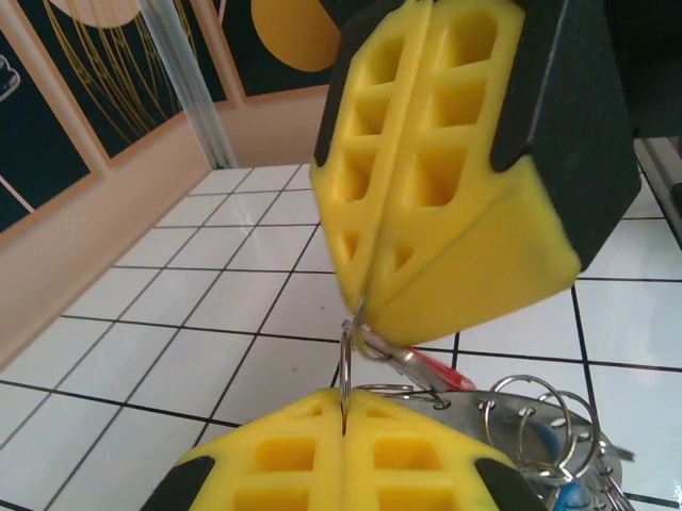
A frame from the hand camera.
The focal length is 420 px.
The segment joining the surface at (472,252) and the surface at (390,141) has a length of 27 millimetres.
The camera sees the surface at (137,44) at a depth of 711 millimetres.
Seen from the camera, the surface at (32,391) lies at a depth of 445 millimetres.
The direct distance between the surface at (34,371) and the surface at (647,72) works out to 584 millimetres.
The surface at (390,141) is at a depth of 80 millimetres.
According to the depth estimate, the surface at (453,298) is 77 millimetres from the camera.
